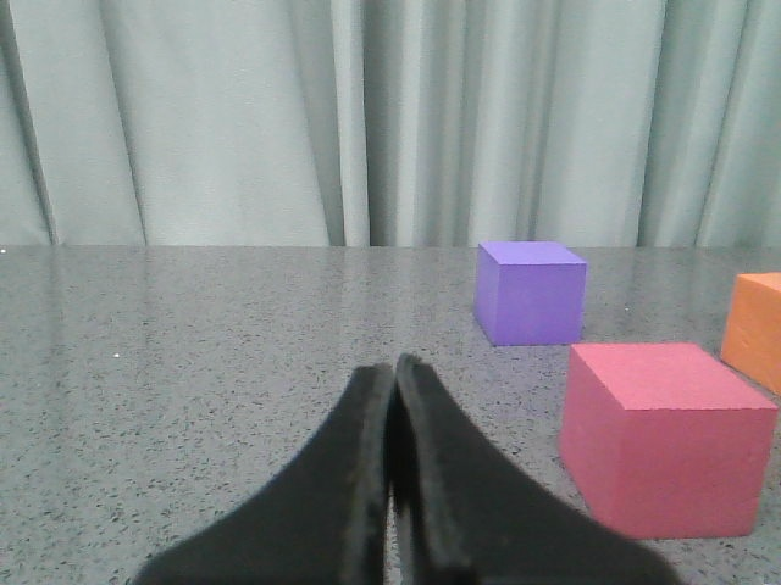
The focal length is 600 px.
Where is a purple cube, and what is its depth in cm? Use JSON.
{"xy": [530, 293], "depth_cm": 40.7}
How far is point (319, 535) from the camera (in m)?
0.06
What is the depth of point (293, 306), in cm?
48.5
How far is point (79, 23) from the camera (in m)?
0.57
